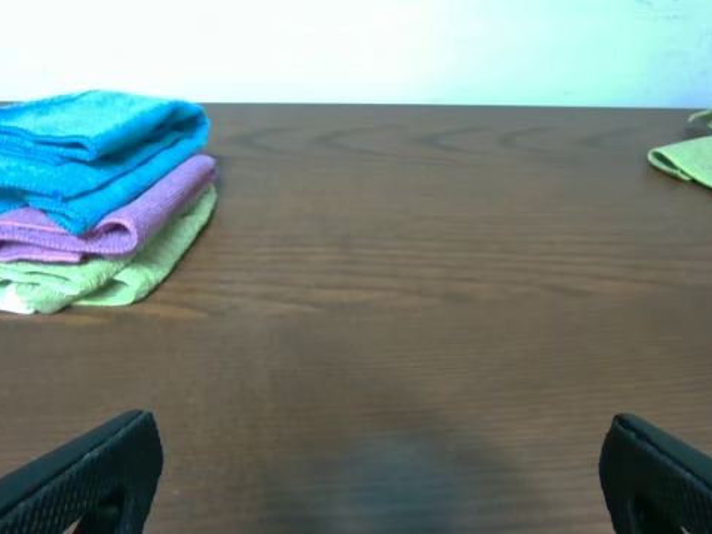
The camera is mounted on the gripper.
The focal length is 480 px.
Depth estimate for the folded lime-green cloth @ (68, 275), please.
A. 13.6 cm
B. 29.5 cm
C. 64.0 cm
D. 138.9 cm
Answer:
B. 29.5 cm
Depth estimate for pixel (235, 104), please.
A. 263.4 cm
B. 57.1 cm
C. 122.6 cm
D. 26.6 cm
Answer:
B. 57.1 cm
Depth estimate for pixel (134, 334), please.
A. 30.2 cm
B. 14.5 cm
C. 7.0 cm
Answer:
A. 30.2 cm
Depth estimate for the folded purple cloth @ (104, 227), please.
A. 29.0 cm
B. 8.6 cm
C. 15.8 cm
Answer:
A. 29.0 cm
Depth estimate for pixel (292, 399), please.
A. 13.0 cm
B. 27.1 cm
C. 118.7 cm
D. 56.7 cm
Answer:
B. 27.1 cm
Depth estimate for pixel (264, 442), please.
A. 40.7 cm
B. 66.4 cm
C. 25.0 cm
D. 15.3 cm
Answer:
C. 25.0 cm
